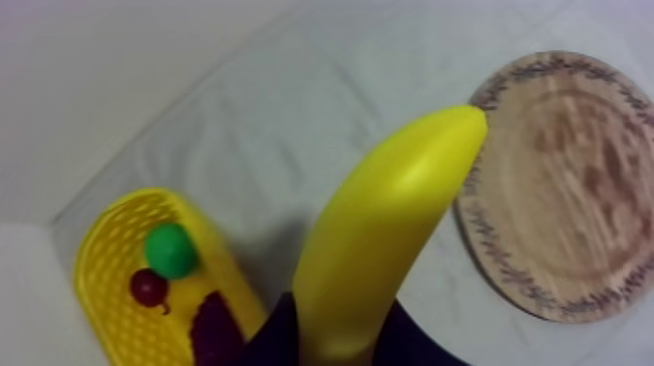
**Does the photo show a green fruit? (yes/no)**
Yes.

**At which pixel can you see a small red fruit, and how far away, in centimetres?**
148,286, 41 centimetres

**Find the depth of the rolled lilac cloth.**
No rolled lilac cloth in this image.

